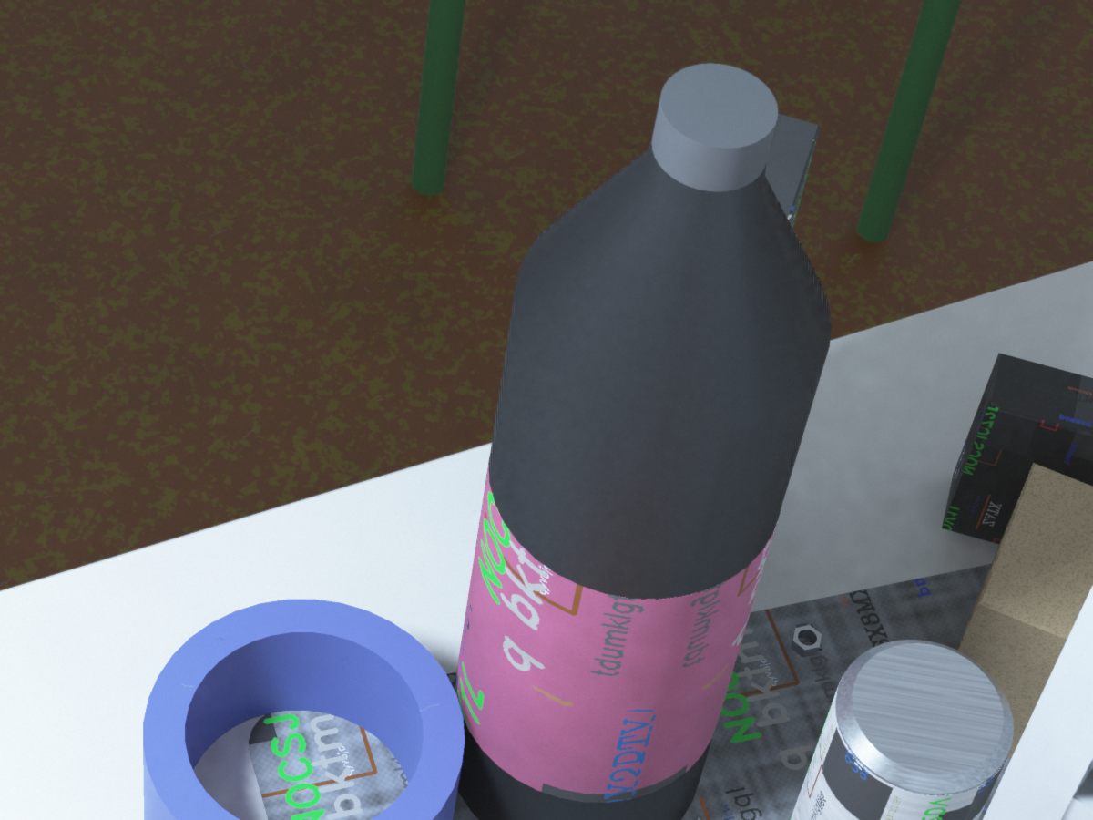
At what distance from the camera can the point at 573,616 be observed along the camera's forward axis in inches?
30.76

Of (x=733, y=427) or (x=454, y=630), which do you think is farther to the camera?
(x=454, y=630)

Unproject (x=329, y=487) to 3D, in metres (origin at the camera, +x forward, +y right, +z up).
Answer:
(2.040, -0.166, -0.059)

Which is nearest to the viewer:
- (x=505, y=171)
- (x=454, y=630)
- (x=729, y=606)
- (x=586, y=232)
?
(x=586, y=232)

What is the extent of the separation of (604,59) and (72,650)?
1515mm

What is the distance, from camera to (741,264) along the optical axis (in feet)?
2.274

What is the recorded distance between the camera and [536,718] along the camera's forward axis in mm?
829

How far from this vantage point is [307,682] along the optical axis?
901 mm

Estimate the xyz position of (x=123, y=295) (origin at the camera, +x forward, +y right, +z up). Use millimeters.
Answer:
(2137, -338, 91)

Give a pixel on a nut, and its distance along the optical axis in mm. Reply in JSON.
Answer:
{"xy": [808, 634], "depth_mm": 954}

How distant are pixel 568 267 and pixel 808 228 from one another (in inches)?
61.94

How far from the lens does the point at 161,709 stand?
85.2cm

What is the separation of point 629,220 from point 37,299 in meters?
1.493

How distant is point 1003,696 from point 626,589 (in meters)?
0.119

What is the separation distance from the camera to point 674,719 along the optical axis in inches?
32.63

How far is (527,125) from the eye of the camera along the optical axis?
2.306 m

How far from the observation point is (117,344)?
2105mm

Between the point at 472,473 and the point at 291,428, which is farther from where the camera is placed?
the point at 291,428
